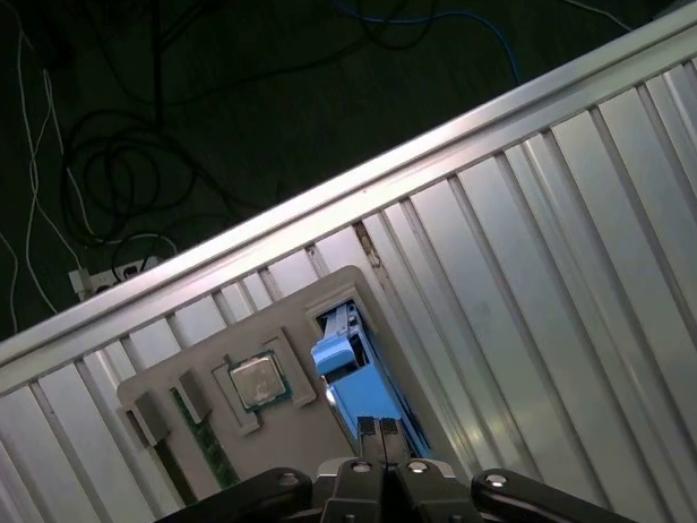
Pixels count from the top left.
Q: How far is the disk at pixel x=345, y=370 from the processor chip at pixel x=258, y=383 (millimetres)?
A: I get 158 mm.
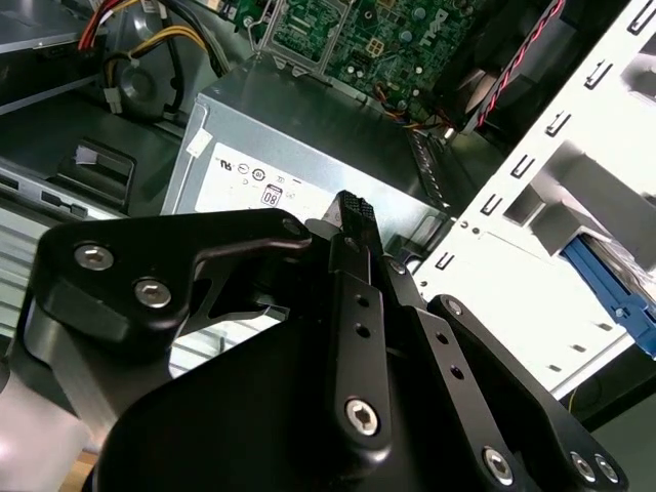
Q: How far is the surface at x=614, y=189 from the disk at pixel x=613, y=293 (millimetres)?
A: I get 78 mm.
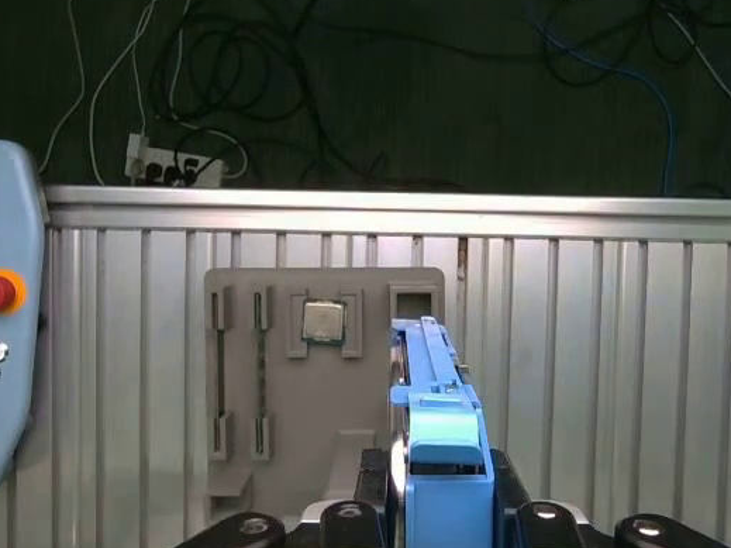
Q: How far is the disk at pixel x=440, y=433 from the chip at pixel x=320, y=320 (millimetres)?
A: I get 348 mm.
